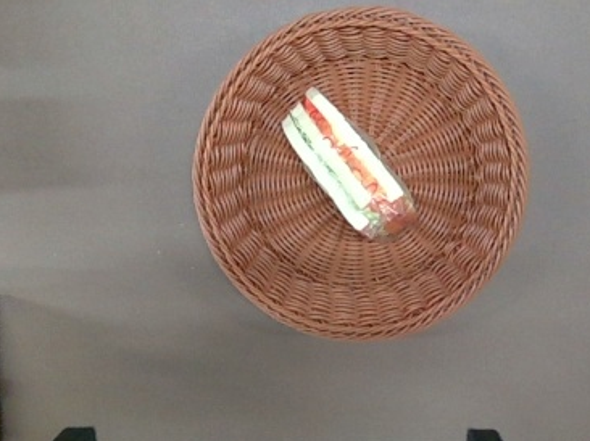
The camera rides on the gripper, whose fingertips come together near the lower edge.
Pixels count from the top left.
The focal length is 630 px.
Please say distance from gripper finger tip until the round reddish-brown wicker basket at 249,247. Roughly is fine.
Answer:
43 cm
